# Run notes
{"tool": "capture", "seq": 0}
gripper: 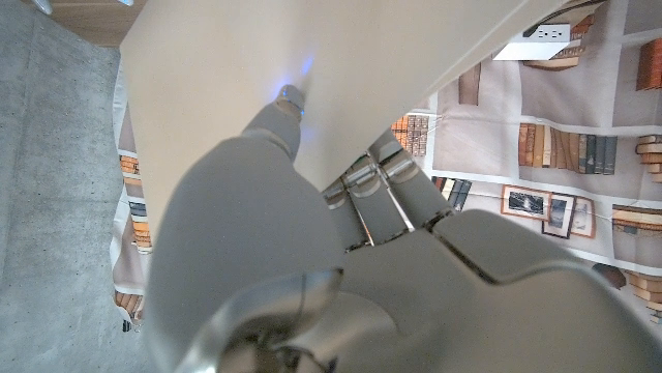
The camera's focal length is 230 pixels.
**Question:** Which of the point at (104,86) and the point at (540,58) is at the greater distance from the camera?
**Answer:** the point at (104,86)

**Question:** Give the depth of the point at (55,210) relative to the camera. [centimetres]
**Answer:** 74.6 centimetres

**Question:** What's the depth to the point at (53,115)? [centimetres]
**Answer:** 72.7 centimetres

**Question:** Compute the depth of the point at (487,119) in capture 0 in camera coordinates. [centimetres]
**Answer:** 62.9 centimetres

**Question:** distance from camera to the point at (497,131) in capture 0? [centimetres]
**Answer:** 62.3 centimetres

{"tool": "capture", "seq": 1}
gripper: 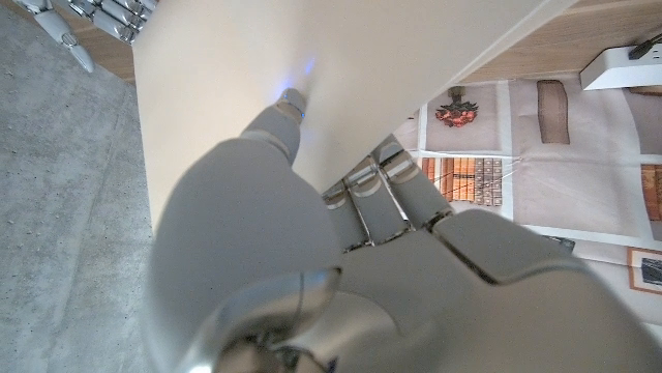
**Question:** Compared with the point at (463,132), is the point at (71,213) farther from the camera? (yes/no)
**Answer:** yes

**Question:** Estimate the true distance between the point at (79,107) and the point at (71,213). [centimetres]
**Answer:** 29.7 centimetres

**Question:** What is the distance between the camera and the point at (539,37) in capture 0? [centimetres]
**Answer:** 57.2 centimetres

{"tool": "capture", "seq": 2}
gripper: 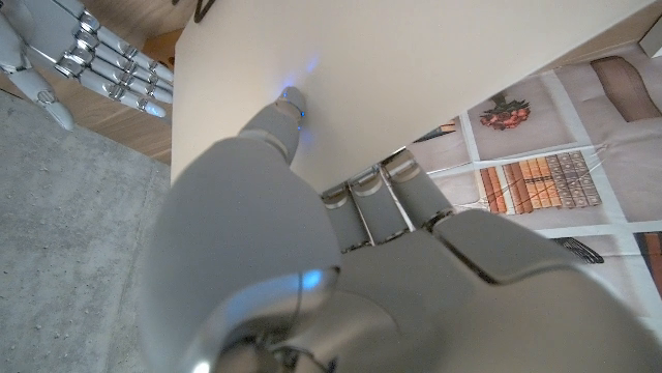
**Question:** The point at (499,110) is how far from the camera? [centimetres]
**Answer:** 55.7 centimetres

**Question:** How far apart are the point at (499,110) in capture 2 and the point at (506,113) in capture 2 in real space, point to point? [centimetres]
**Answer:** 1.7 centimetres

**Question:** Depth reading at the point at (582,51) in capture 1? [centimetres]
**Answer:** 48.8 centimetres

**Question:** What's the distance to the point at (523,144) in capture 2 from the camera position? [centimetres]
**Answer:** 51.1 centimetres

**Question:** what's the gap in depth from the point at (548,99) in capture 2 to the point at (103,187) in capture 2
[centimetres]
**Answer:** 15.8 centimetres

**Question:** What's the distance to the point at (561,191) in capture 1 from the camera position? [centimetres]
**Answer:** 49.6 centimetres

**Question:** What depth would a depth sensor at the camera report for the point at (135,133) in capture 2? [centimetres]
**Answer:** 68.7 centimetres

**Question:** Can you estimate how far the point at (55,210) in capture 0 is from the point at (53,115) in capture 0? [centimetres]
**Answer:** 27.9 centimetres

